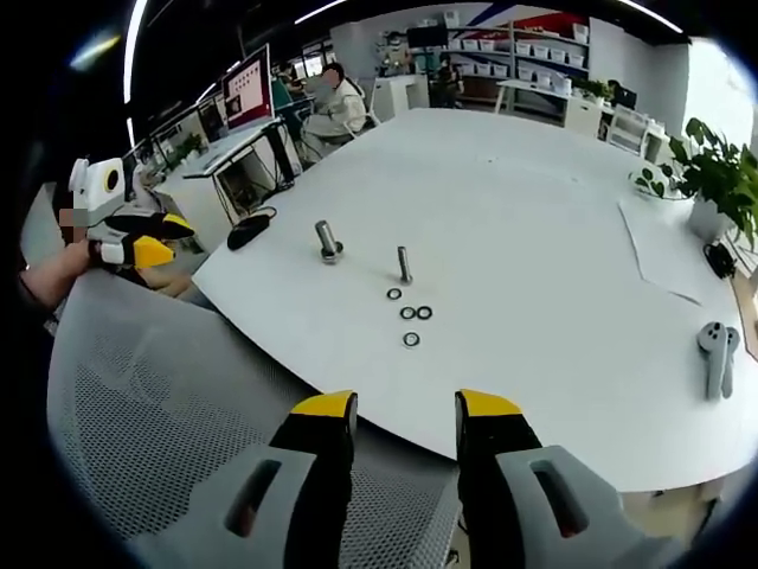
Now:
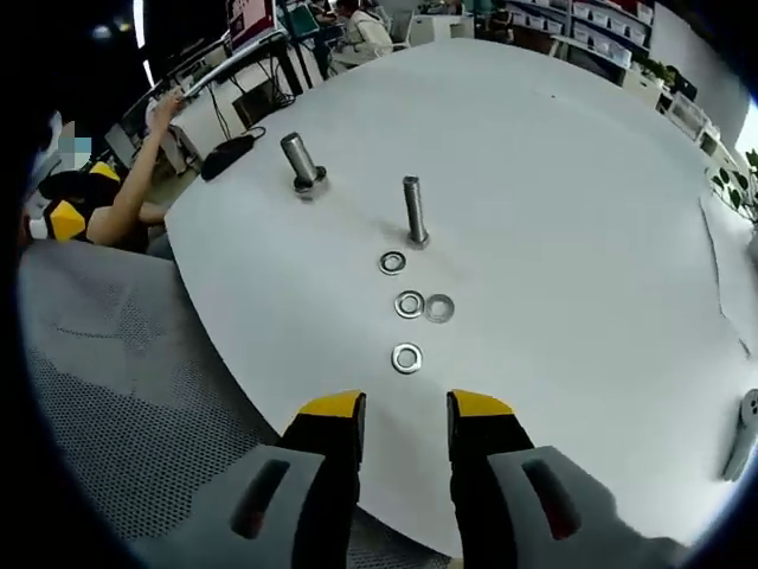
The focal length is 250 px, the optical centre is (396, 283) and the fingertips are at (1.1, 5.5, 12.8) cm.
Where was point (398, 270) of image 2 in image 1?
[397, 299]
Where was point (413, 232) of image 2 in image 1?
[404, 277]
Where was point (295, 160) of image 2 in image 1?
[324, 239]
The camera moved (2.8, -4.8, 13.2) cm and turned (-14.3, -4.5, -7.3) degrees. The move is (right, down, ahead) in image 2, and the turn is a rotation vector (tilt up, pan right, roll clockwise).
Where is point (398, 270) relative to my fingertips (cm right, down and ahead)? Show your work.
Same point in image 1: (397, 299)
Lens distortion: small
Corrected for the turn = (397, 299) rotated by (14.3, 4.5, 7.3) degrees = (419, 237)
Parallax in y = 237 - 270 = -33 px
Pixels from centre = 237 - 283 = -46 px
Depth = (focal length × move down - pixels from centre × move ahead) / parallax = (250 × (-4.8) - (-46) × 13.2) / (-33) = (-1200 - (-607.2)) / (-33) = -592.8 / (-33) = 18.0 cm
Right of the camera = (x - centre x) × depth / focal length = (398 - 396) × 18.0 / 250 = 0.1 cm
Down from the camera = (y - centre y) × depth / focal length = (270 - 283) × 18.0 / 250 = -0.9 cm
Offset = (right, down, depth) - fingertips = (0.1, -0.9, 18.0) - (1.1, 5.5, 12.8) = (-1.0, -6.4, 5.2) cm
Is that point where the fingertips would close? no
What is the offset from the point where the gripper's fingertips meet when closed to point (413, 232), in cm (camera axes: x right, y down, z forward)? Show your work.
Same point in image 1: (404, 277)
Lens distortion: too large to triangulate
Depth by eye ≈ 17.7 cm
Right of the camera = (x - centre x) × depth / focal length = (413 - 396) × 17.7 / 250 = 1.2 cm
Down from the camera = (y - centre y) × depth / focal length = (232 - 283) × 17.7 / 250 = -3.6 cm
Offset = (right, down, depth) - fingertips = (1.2, -3.6, 17.7) - (1.1, 5.5, 12.8) = (0.1, -9.1, 4.9) cm
Is that point where the fingertips would close? no
